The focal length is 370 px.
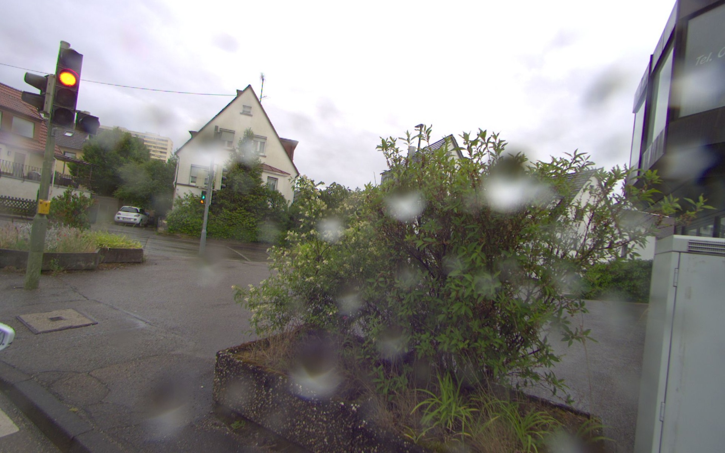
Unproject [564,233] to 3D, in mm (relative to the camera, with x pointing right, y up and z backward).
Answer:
(1265, 19, -2354)

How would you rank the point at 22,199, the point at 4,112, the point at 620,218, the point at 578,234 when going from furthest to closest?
the point at 4,112, the point at 22,199, the point at 578,234, the point at 620,218

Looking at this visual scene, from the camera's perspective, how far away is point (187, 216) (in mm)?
23530

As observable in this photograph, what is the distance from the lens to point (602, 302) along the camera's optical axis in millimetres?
2237

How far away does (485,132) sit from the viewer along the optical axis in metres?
2.12

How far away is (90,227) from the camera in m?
8.26

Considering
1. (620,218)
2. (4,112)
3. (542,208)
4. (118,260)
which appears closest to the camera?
(542,208)

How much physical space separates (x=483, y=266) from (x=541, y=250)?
596 mm

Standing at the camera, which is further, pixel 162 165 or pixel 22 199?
pixel 162 165

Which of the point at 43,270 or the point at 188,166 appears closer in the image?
the point at 43,270

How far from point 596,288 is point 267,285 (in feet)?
22.2

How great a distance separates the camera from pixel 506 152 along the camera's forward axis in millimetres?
2279

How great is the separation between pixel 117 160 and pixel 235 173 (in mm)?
19968

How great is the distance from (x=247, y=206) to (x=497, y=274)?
24.1 metres

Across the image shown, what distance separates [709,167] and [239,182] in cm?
2279

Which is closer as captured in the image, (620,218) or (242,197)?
(620,218)

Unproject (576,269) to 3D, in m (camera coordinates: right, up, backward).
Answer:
(1.26, -0.19, -2.21)

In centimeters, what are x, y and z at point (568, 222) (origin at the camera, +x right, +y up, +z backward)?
(129, 9, -234)

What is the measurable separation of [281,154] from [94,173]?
20.9 meters

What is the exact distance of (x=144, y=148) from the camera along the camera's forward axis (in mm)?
39143

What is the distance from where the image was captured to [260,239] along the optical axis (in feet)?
81.0

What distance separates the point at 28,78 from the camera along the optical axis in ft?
17.4

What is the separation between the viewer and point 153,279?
7.29 meters
